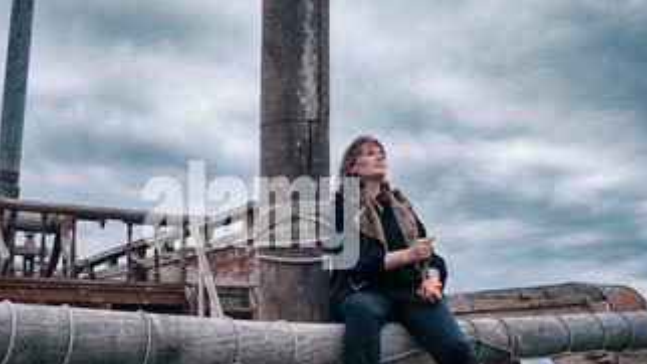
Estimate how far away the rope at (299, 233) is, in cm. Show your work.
Endpoints: (253, 234), (343, 234)
Actual span ≈ 38.9 cm
Span in pixels = 343 − 253 = 90 px
Focal length ≈ 660 px
Distance from the camera = focal length × actual span ÷ span in pixels = 660 × 38.9 ÷ 90 = 285.3 cm
